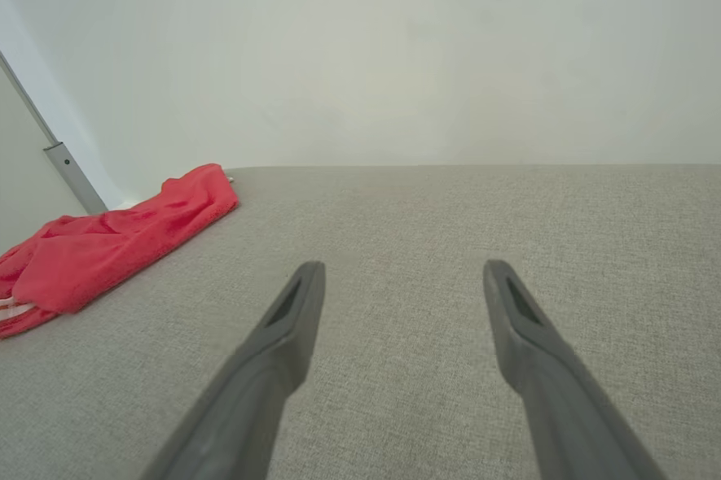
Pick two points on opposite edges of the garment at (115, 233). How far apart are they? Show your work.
Actual size ≈ 22.8 cm
Edges: (14, 298), (220, 167)
Apparent size = √((220 − 14)² + (298 − 167)²) = 244 px
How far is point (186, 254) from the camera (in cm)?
34.0
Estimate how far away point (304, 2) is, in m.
0.546
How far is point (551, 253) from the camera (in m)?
0.249
